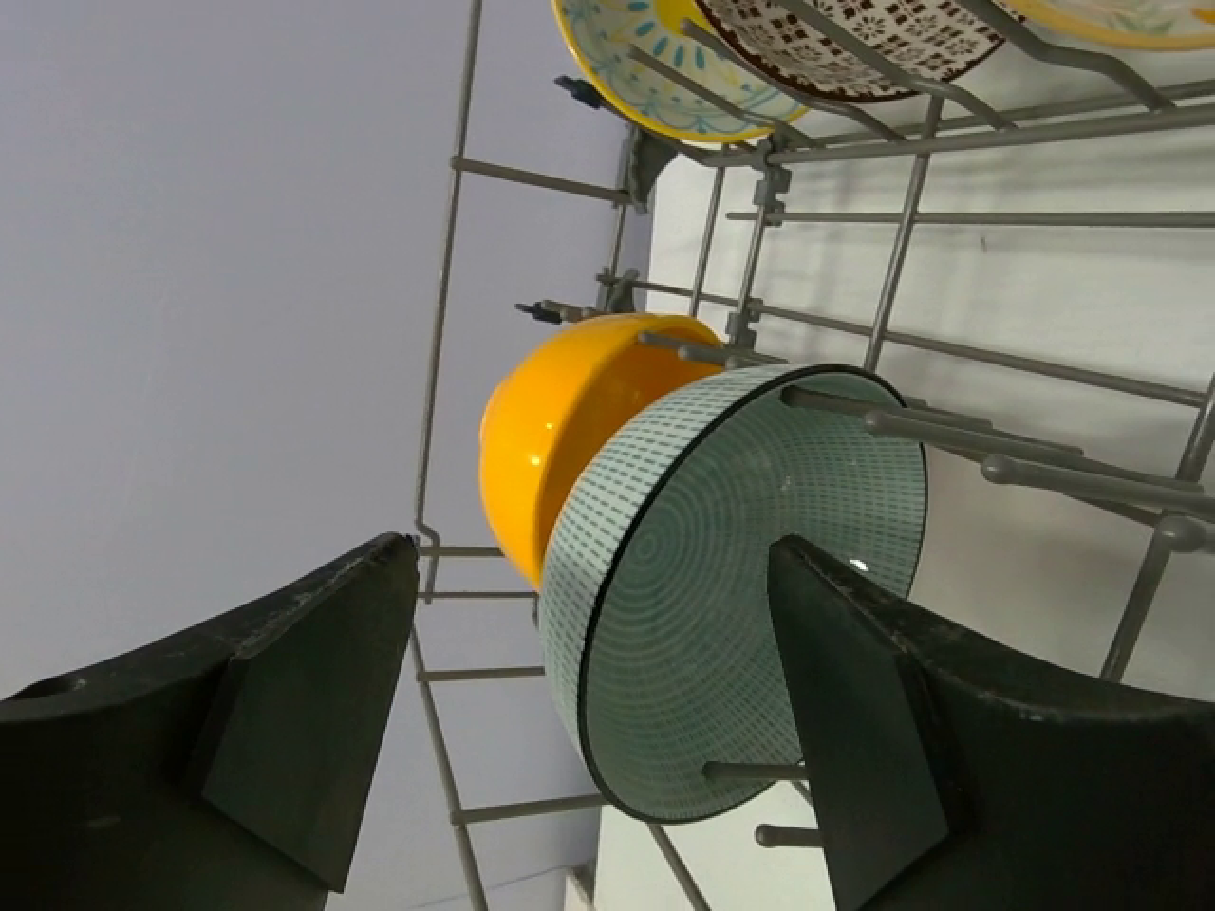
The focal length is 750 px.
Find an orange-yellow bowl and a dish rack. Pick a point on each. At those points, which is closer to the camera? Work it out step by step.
Orange-yellow bowl: at (579, 388), depth ≈ 22.0 cm
Dish rack: at (1103, 118), depth ≈ 19.2 cm
Comparison: 19.2 < 22.0
Closer to the camera: dish rack
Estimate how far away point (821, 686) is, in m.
0.108
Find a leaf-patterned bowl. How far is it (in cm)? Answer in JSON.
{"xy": [672, 118], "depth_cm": 27.3}
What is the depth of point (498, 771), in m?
0.553
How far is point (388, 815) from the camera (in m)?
0.528
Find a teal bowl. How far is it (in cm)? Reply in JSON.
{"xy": [655, 627], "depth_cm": 19.3}
